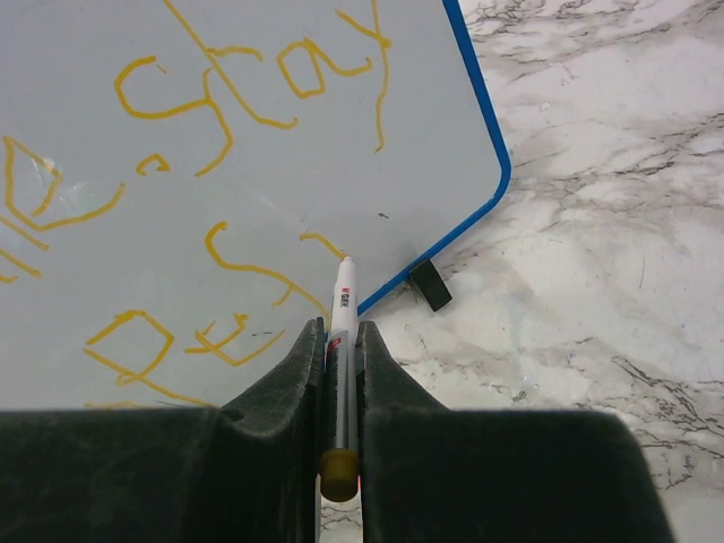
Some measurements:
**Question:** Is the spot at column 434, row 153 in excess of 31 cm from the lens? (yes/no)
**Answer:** no

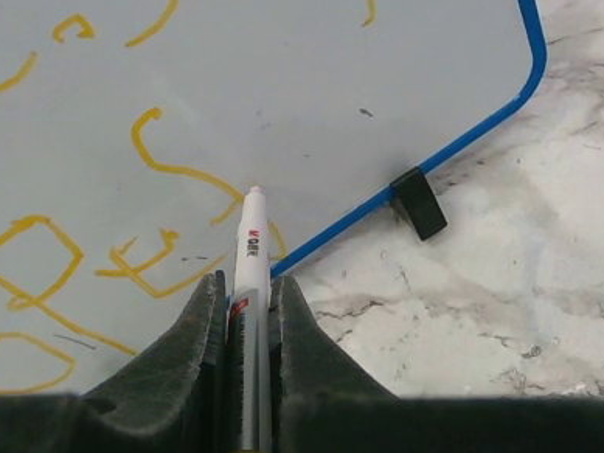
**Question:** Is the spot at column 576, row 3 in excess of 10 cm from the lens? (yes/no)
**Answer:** yes

